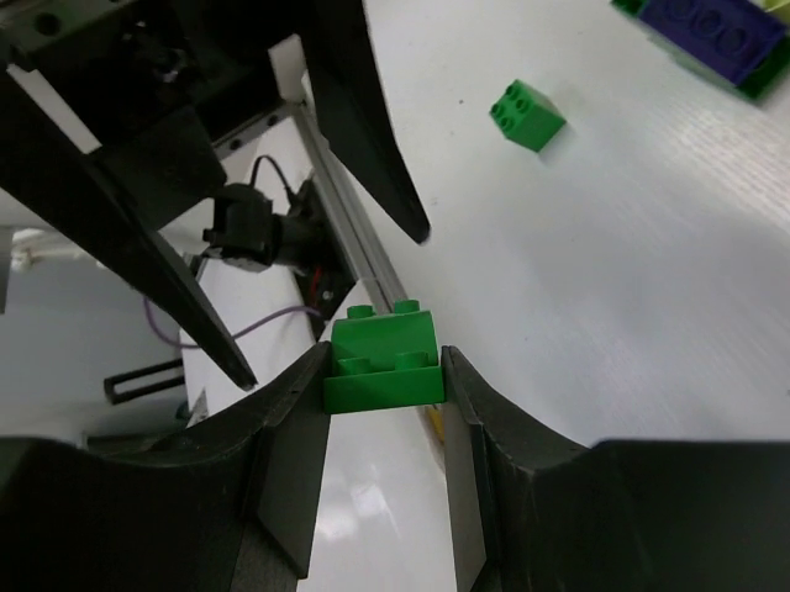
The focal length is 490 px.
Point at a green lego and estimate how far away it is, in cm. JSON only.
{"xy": [525, 114], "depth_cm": 33.8}
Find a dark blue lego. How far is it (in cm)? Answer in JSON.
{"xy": [731, 36], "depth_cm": 24.3}
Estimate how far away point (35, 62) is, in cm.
13.1
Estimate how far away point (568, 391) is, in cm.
33.1
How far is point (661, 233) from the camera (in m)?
0.293
